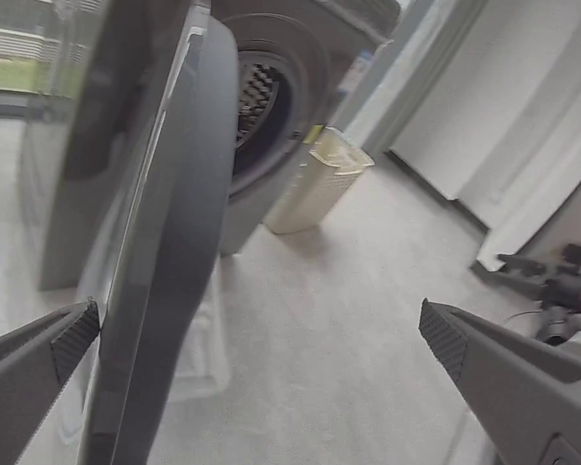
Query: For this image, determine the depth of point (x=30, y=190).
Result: 22.9 in.
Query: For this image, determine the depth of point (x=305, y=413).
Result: 32.7 in.
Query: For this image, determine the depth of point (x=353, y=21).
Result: 21.4 in.
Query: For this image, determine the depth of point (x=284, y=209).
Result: 47.5 in.
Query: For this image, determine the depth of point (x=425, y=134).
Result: 108.1 in.
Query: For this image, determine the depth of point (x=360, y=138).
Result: 92.8 in.
